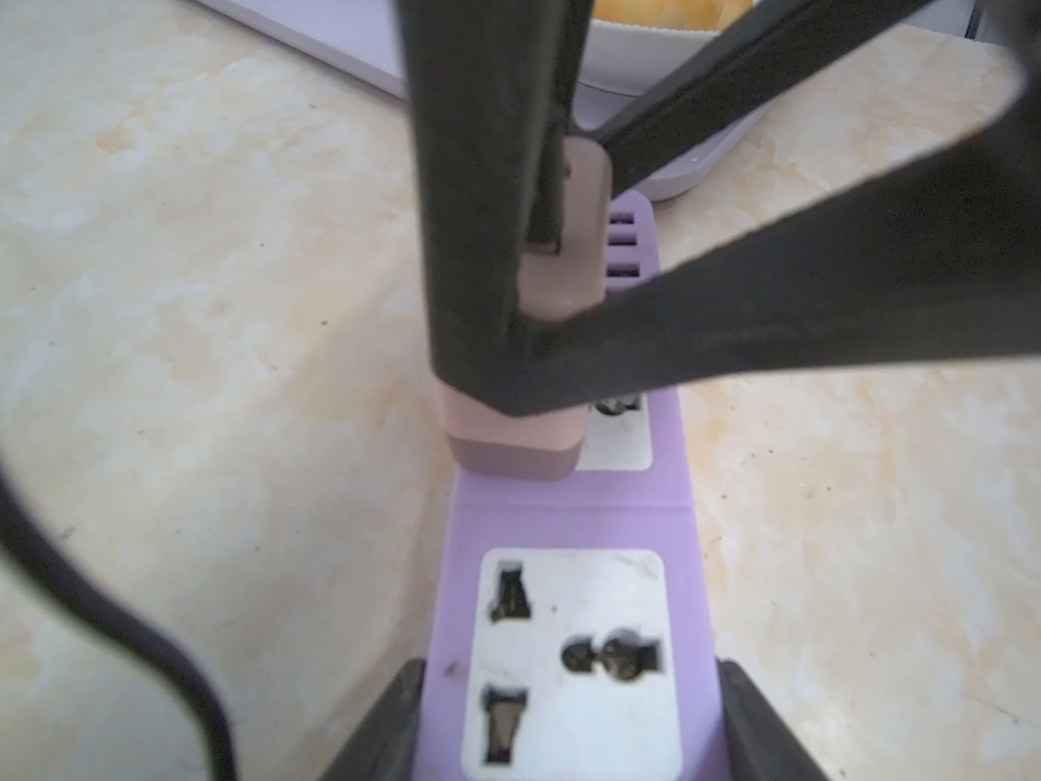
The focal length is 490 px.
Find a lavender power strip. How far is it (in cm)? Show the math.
Pixel: (594, 510)
Opposite edges: (437, 598), (706, 598)
Span in the image = 706 − 437 = 269 px
True span ≈ 4.5 cm
Distance from the camera = focal length × true span / span in the image = 490 × 4.5 / 269 = 8.2 cm
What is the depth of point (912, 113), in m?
0.259
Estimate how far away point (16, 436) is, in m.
0.125
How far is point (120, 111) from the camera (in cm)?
20.9
